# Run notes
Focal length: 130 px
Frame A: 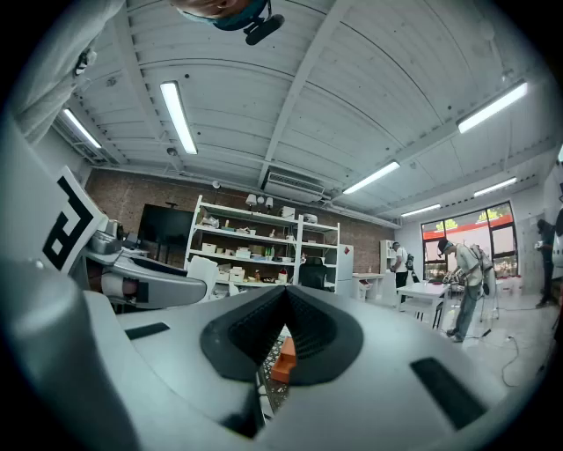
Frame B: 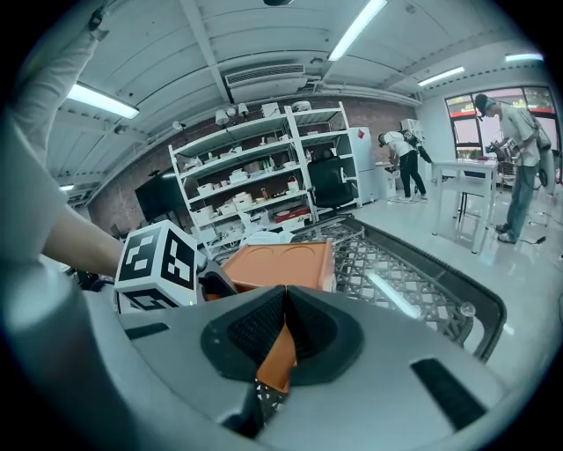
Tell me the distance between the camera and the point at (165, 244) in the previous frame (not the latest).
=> The estimated depth of the point at (165, 244) in the previous frame (not the latest) from the camera is 2.03 meters.
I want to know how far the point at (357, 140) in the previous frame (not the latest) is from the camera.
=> The point at (357, 140) in the previous frame (not the latest) has a depth from the camera of 1.70 meters.
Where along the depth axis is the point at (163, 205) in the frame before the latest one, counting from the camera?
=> In camera coordinates, the point at (163, 205) in the frame before the latest one has a depth of 2.48 meters.
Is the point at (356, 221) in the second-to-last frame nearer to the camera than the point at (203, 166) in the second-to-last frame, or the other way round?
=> In the depth comparison of the point at (203, 166) in the second-to-last frame and the point at (356, 221) in the second-to-last frame, the closer one is the point at (203, 166) in the second-to-last frame.
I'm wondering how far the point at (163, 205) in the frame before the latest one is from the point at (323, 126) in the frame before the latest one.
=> A string stretched from the point at (323, 126) in the frame before the latest one to the point at (163, 205) in the frame before the latest one would measure 3.67 meters.
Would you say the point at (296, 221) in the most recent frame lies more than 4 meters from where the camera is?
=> No
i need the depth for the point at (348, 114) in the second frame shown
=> Looking through the camera, the point at (348, 114) in the second frame shown is about 2.41 meters away.
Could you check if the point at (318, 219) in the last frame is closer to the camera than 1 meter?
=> No
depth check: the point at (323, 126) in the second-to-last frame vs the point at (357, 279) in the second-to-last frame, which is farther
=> Of the point at (323, 126) in the second-to-last frame and the point at (357, 279) in the second-to-last frame, the more remote from the camera is the point at (357, 279) in the second-to-last frame.
